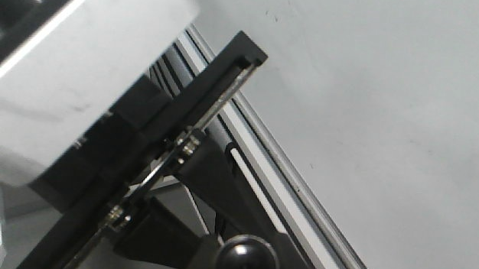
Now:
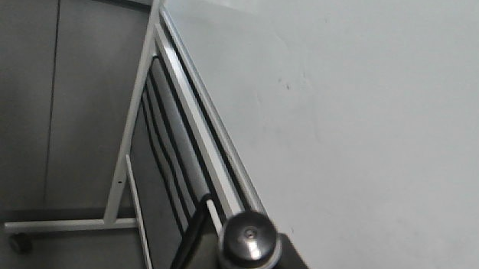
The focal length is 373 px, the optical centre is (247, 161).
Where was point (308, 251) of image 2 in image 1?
[331, 186]
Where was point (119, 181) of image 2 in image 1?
hidden
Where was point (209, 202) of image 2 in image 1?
[233, 152]
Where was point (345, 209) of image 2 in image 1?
[358, 138]
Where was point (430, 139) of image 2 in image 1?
[432, 41]
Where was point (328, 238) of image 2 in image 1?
[347, 171]
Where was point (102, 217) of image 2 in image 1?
hidden
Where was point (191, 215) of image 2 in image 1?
hidden
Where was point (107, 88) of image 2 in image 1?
hidden
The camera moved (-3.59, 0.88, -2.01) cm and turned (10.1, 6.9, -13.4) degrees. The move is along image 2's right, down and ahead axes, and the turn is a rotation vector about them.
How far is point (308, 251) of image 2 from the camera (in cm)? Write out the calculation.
In image 1: (331, 186)
Lens distortion: small
With the camera's turn undone = (331, 186) rotated by (-10.1, -6.9, 13.4) degrees = (271, 266)
Disparity in x = 271 - 308 = -37 px
Pixels from centre = 271 - 247 = 24 px
Depth = (focal length * move right - pixels from centre * move ahead) / disparity = (373 * (-3.59) - 24 * (-2.01)) / (-37) = (-1339.07 - (-48.24)) / (-37) = -1290.83 / (-37) = 34.9 cm
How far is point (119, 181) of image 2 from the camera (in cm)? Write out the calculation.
In image 1: hidden, so can't triangulate
Depth ~ 106.4 cm
